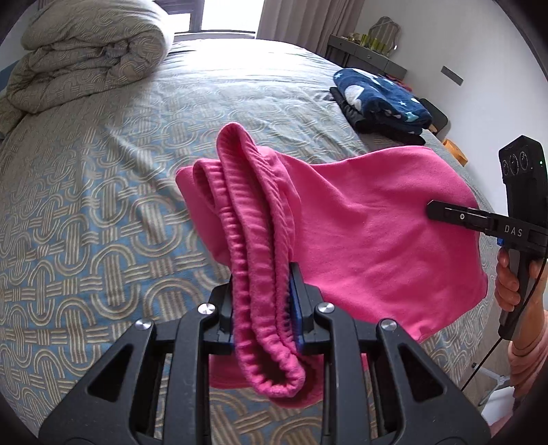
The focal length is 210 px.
does the camera sit more than 0.6m from point <304, 149>
(yes/no)
no
does the camera sit more than 0.05m from point <243, 266>
(yes/no)
yes
does the camera sit more than 0.064m from point <299, 291>
(yes/no)
yes
does the camera sit more than 0.1m from point <127, 264>
(yes/no)
yes
does the camera sit more than 0.2m from point <169, 111>
(yes/no)
yes
